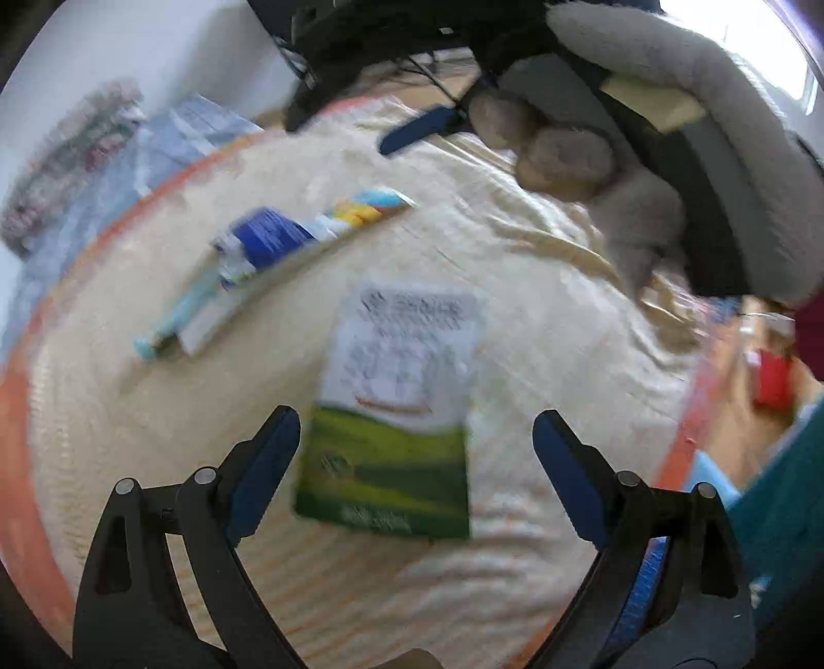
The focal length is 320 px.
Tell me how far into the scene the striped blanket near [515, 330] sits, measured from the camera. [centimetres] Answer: 17.7 centimetres.
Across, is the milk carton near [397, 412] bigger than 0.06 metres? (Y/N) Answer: Y.
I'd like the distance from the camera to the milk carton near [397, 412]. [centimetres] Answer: 15.3 centimetres.
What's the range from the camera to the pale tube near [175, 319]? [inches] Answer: 6.6 inches.
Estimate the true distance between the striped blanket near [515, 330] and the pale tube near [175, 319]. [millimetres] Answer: 216 millimetres.
